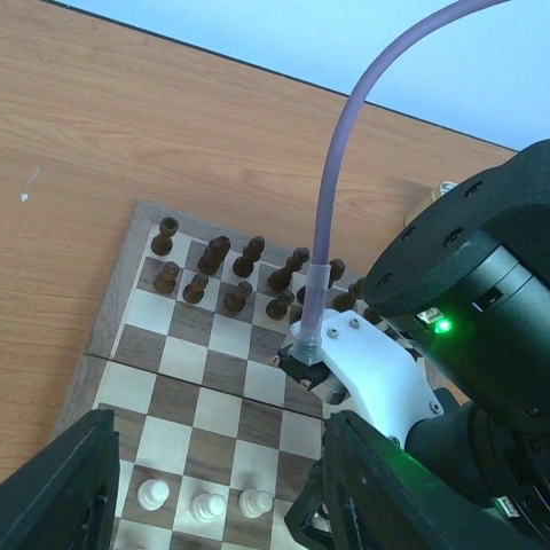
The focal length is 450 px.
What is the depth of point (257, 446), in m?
0.296
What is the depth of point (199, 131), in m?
0.477
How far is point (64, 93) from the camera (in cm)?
44.5
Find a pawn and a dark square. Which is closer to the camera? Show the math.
Pawn: at (165, 281), depth: about 32.6 cm
Dark square: at (211, 453), depth: about 28.4 cm
Compare the depths: 28.4 < 32.6
Answer: dark square
